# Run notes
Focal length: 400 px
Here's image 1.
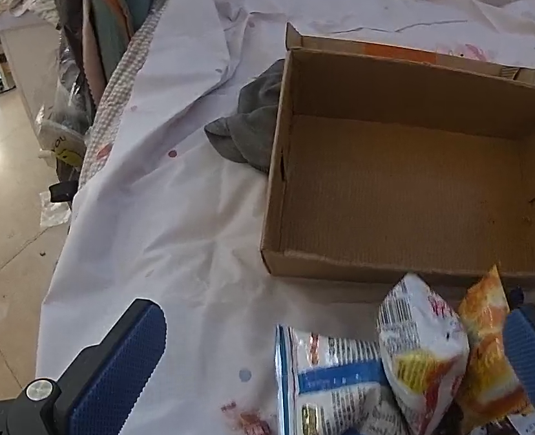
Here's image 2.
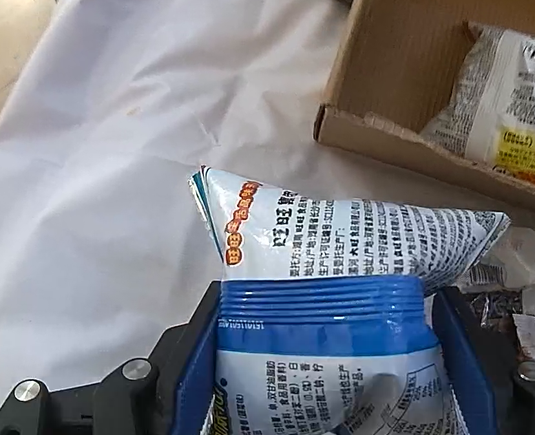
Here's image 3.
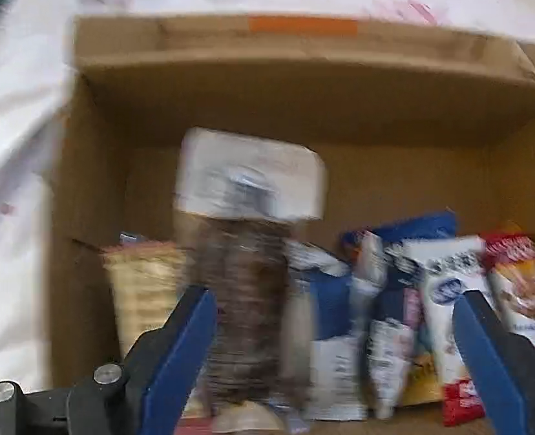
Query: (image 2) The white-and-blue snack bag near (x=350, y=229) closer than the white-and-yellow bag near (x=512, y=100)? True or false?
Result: True.
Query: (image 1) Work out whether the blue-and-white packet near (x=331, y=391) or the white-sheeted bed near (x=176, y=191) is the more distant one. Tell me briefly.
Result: The white-sheeted bed.
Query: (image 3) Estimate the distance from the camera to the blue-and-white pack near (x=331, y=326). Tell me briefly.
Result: 19 cm from the camera.
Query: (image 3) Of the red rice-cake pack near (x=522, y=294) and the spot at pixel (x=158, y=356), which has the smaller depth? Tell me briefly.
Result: Looks like the spot at pixel (x=158, y=356).
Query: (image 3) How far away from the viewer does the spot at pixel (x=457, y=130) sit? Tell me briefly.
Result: Looks like 25 cm.
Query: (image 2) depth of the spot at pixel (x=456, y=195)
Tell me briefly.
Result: Somewhere near 22 cm.
